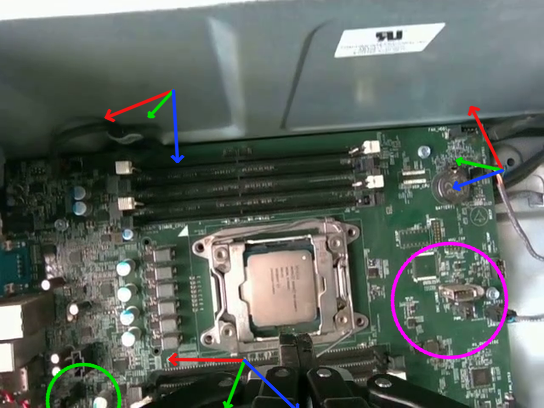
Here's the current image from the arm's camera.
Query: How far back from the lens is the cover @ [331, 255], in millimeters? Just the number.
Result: 202
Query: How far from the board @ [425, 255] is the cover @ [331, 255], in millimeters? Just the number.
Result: 63
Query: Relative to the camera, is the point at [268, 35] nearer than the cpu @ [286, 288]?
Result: yes
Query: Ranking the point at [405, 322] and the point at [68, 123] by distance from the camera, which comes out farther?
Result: point at [405, 322]
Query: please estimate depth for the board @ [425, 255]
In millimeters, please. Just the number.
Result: 213
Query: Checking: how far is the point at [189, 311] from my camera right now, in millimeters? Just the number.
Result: 204
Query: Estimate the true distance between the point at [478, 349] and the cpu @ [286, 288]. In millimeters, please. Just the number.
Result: 132
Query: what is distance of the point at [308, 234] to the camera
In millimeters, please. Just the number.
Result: 206
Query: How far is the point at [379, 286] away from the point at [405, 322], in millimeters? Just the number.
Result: 28
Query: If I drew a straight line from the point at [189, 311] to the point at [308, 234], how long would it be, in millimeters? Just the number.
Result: 87
